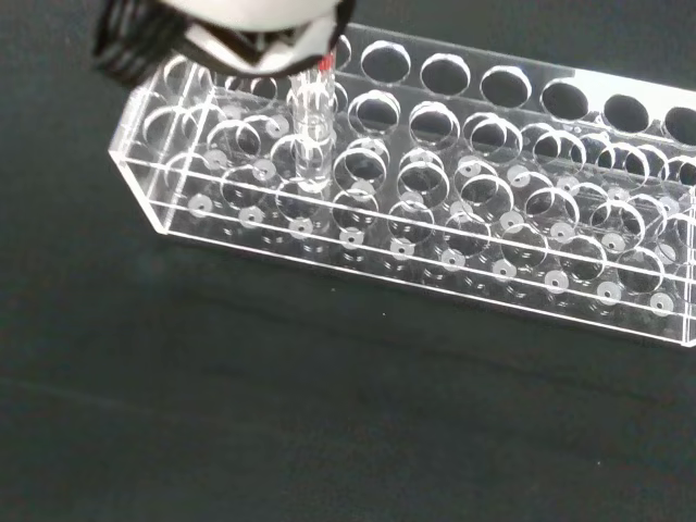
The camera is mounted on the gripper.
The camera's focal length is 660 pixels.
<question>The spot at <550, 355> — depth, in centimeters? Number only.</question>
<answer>30.0</answer>
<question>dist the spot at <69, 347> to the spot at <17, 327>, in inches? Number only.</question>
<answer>1.0</answer>
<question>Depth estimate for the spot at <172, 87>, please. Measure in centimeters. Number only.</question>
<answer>28.0</answer>
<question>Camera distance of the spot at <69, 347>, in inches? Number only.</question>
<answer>11.4</answer>
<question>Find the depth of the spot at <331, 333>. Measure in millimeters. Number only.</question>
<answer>297</answer>
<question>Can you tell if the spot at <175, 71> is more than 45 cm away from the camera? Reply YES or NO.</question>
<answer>NO</answer>
